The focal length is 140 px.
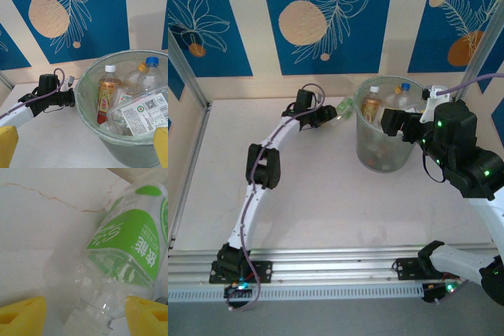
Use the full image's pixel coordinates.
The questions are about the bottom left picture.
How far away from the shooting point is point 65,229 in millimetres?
118

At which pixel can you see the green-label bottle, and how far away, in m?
[125,259], 0.096 m

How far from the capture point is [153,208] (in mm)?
119

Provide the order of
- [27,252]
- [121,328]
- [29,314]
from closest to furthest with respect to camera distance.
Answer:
[29,314] < [27,252] < [121,328]

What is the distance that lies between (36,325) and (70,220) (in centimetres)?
8.6

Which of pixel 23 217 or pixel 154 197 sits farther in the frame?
pixel 154 197

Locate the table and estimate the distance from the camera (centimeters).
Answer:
(16,238), 9.0 centimeters

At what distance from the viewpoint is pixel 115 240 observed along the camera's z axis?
104 mm

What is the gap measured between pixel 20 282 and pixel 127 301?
71 millimetres

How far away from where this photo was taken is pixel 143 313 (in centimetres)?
6.7

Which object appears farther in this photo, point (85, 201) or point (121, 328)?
point (121, 328)

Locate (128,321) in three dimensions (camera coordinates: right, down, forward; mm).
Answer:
(29, 45, 89)

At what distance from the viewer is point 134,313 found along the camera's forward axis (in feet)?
0.256

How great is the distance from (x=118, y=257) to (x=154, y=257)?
1.31 inches

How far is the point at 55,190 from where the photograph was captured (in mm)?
116

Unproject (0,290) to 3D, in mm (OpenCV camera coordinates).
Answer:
(-50, 23, 81)

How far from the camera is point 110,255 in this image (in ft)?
0.326

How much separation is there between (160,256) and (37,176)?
0.118 metres

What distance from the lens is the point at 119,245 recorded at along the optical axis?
0.100 meters
